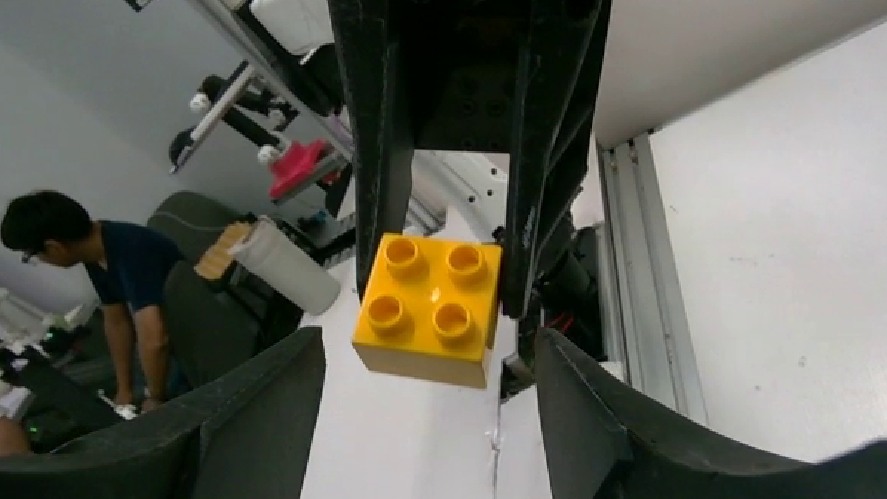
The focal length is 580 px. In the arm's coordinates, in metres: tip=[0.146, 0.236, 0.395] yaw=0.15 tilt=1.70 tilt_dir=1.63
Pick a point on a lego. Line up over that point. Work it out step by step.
Lego: at (426, 324)
Spot straight below the gripper: (427, 339)
Offset right in the picture ≈ 0.008 m
Offset up in the picture ≈ -0.007 m, after correcting for the viewing angle (in raw pixels, the point is above the landing spot)
Picture right, in the arm's axes = (cos(yaw), sin(yaw)) = (cos(0.15), sin(0.15)) = (0.989, 0.149)
Picture up, in the arm's axes = (-sin(yaw), cos(yaw)) = (-0.149, 0.989)
Move = offset right × picture right + offset up × picture up = 0.008 × (0.989, 0.149) + (-0.007) × (-0.149, 0.989) = (0.009, -0.006) m
Goal = tip + move = (0.146, 0.236) + (0.009, -0.006) = (0.155, 0.230) m
Length of the move = √(0.009² + (-0.006)²) = 0.011 m
Already lined up (within 0.02 m)? 0.011 < 0.02, so yes
